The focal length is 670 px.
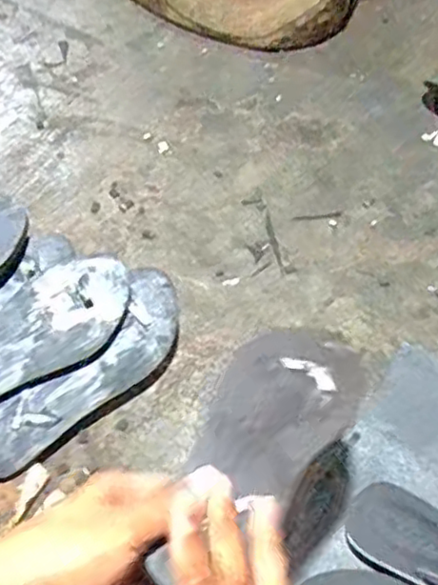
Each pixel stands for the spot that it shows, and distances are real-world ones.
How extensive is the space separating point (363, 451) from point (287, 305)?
178 millimetres

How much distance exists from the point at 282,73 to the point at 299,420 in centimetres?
63.3

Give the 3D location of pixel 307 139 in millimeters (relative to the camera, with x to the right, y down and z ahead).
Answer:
(115, -201, 882)

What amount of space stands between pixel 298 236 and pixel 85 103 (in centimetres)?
35.5

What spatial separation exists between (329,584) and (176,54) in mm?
739

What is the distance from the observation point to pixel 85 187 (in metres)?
0.82

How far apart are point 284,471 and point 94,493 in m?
0.12

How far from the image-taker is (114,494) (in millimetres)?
373

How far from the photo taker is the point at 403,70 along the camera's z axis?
3.176 feet

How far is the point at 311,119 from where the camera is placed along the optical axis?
0.90m

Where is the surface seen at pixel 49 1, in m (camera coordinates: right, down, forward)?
(-0.266, -0.455, 1.041)

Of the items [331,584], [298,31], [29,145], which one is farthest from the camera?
[298,31]

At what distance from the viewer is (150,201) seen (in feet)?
2.68

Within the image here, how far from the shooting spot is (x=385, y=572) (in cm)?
56.0

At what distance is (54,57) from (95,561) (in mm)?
798

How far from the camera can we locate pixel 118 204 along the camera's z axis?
812 millimetres

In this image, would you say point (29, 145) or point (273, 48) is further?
point (273, 48)

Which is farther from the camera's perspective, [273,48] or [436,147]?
[273,48]

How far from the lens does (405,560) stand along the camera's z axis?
22.11 inches

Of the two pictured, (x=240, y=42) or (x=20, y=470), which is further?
(x=240, y=42)

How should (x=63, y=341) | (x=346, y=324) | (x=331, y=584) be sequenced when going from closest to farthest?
(x=331, y=584), (x=63, y=341), (x=346, y=324)

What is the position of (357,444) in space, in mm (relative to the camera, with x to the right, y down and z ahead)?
(130, 143, 636)

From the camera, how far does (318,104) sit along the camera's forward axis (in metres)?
0.92
